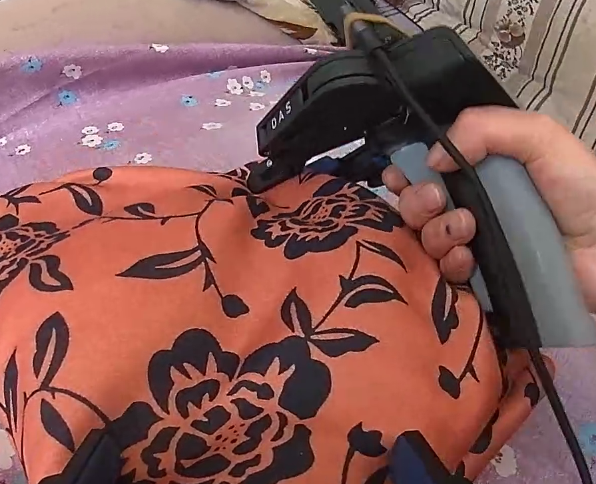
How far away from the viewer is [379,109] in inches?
6.59

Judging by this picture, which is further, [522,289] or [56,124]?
[56,124]

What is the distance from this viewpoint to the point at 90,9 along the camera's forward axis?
1.477 ft

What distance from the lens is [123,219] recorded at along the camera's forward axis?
169mm

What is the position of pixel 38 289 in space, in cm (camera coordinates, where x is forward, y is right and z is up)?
(13.2, -9.8, -1.4)

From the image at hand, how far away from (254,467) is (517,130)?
0.492 ft

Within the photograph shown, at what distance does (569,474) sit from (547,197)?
0.448 ft

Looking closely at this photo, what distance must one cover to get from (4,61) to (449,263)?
1.712ft

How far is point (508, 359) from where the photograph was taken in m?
0.143

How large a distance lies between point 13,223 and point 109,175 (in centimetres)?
6.4

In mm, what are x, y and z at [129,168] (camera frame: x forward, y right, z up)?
(233, -100, 48)

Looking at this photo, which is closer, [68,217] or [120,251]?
[120,251]

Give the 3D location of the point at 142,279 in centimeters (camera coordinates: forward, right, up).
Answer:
(13.9, -5.5, -1.2)

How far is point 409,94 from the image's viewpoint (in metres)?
0.148

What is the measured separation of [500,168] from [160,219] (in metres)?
0.143

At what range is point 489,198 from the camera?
150mm

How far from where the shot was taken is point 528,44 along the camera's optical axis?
1.669 feet

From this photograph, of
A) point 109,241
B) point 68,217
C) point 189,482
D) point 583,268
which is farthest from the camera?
point 68,217

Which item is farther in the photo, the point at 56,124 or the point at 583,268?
the point at 56,124

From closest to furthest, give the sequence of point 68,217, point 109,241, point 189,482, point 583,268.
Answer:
point 189,482 → point 583,268 → point 109,241 → point 68,217

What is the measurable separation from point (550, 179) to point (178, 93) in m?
0.457

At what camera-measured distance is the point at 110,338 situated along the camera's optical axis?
118mm

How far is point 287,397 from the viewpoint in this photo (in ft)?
0.386
